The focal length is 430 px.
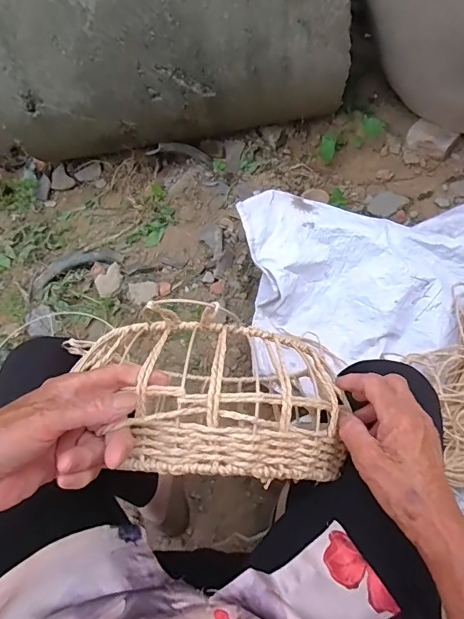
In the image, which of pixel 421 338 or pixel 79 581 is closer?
pixel 79 581

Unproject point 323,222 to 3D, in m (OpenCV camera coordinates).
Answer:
(0.203, -0.194, 0.931)

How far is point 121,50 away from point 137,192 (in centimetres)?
38.6

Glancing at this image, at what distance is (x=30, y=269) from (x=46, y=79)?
0.47 meters

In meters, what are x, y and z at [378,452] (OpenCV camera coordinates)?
(0.115, 0.112, 0.337)

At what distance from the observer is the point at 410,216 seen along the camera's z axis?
44.38 inches

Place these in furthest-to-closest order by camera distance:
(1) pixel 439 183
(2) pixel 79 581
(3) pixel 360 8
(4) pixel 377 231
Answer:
(3) pixel 360 8 → (1) pixel 439 183 → (4) pixel 377 231 → (2) pixel 79 581

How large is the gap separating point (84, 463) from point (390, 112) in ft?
4.48

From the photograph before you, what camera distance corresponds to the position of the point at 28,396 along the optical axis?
30.3cm

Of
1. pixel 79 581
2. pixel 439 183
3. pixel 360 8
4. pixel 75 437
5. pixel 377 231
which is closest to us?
pixel 75 437

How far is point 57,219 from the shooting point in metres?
1.25

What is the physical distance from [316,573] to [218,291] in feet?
2.43

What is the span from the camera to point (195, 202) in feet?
4.06

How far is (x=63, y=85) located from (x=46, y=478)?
0.97m

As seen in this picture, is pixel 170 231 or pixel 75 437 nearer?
pixel 75 437

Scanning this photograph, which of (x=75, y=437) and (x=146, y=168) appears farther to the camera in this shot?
(x=146, y=168)

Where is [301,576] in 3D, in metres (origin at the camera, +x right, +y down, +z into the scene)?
(0.061, 0.230, 0.379)

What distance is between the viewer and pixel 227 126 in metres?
1.24

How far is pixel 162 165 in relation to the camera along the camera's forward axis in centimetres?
131.1

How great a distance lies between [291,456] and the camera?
35.2cm

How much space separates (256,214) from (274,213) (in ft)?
0.13

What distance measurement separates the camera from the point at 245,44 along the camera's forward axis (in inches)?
37.58

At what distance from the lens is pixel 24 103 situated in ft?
3.34
